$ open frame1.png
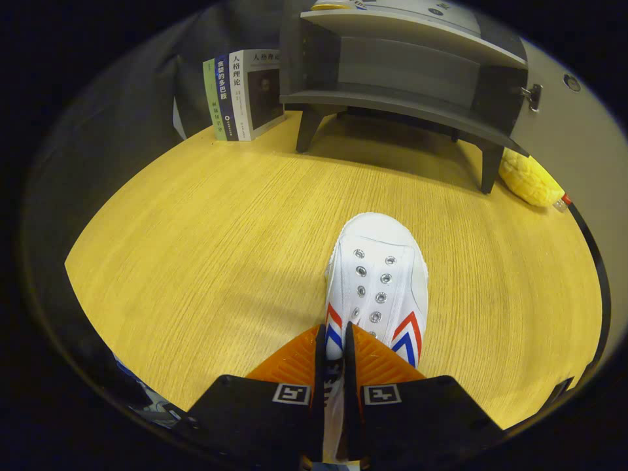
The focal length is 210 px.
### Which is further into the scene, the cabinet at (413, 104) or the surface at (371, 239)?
cabinet at (413, 104)

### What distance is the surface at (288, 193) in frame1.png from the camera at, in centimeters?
26.6

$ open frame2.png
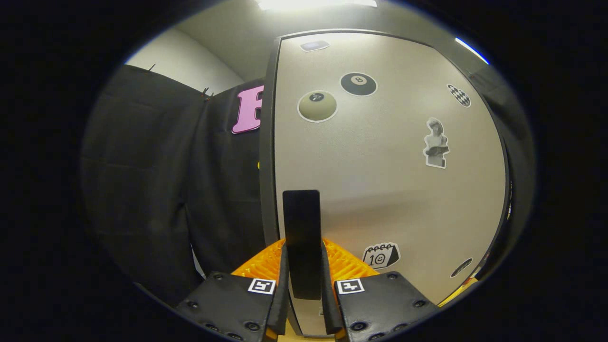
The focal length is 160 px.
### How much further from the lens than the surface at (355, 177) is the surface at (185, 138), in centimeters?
58.1

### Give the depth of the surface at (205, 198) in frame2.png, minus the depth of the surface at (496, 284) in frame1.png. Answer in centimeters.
54.3

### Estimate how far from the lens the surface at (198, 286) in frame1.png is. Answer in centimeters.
19.3

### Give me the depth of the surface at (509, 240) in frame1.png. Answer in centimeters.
19.3

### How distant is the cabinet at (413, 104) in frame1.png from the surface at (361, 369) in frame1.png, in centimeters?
33.2

